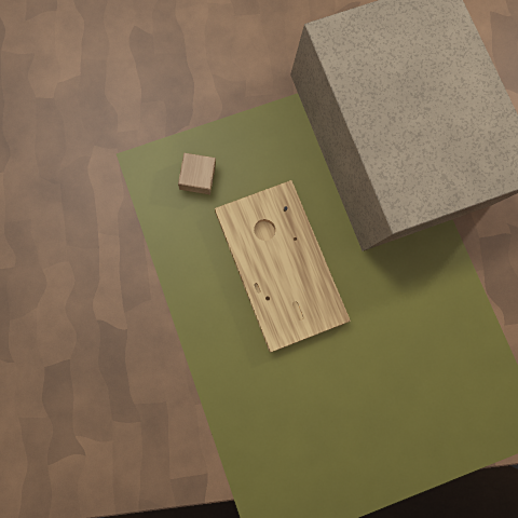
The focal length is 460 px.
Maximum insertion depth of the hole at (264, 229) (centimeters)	1.0
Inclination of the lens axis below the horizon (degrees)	80
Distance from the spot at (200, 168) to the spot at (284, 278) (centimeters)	15.9
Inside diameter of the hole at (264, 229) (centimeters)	2.5
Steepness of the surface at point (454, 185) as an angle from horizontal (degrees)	0
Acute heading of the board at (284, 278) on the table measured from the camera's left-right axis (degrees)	68
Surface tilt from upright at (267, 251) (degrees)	90
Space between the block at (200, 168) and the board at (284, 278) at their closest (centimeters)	2.1
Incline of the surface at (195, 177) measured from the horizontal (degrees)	0
